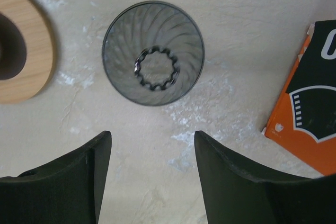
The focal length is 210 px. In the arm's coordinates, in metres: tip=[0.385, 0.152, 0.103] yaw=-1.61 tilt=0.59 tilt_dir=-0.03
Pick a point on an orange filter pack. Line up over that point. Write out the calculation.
Orange filter pack: at (324, 117)
Spot straight below the gripper: (153, 102)
Offset right in the image ≈ 0.156 m
Offset up in the image ≈ 0.000 m
Image right, in the arm's axes = (cos(yaw), sin(yaw)) = (cos(-1.61), sin(-1.61)) = (-0.039, -0.999)
Image up, in the arm's axes = (-sin(yaw), cos(yaw)) = (0.999, -0.039)
Move = offset right × image right + offset up × image up = 0.156 × (-0.039, -0.999) + 0.000 × (0.999, -0.039) = (-0.006, -0.156) m
Goal = tip + move = (0.385, 0.152) + (-0.006, -0.156) = (0.379, -0.004) m
Length of the move = √((-0.006)² + (-0.156)²) = 0.156 m
Lined up before moving (within 0.02 m)? 0.156 ≥ 0.02, so no
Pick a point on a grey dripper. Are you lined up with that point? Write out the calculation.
Grey dripper: at (153, 53)
Spot straight below the gripper: (153, 102)
Offset right in the image ≈ 0.001 m
Offset up in the image ≈ 0.057 m
Image right, in the arm's axes = (cos(yaw), sin(yaw)) = (cos(-1.61), sin(-1.61)) = (-0.039, -0.999)
Image up, in the arm's axes = (-sin(yaw), cos(yaw)) = (0.999, -0.039)
Move = offset right × image right + offset up × image up = 0.001 × (-0.039, -0.999) + 0.057 × (0.999, -0.039) = (0.057, -0.003) m
Goal = tip + move = (0.385, 0.152) + (0.057, -0.003) = (0.442, 0.149) m
Length of the move = √(0.057² + (-0.003)²) = 0.057 m
Lined up (within 0.02 m)? 0.057 ≥ 0.02, so no
